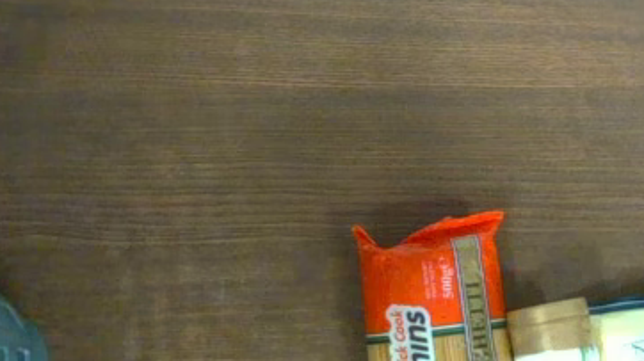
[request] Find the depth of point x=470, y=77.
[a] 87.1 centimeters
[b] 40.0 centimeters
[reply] [b] 40.0 centimeters
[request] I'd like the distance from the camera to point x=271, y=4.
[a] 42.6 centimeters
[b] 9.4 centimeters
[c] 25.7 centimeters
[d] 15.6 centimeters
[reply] [a] 42.6 centimeters
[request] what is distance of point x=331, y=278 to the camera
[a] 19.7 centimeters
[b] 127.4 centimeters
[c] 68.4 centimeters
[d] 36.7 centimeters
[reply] [d] 36.7 centimeters
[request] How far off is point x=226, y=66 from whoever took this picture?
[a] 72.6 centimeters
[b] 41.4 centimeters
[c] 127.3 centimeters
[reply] [b] 41.4 centimeters
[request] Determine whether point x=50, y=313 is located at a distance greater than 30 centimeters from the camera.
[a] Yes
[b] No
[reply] [a] Yes
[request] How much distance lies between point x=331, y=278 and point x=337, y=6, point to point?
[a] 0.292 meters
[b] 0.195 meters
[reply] [b] 0.195 meters
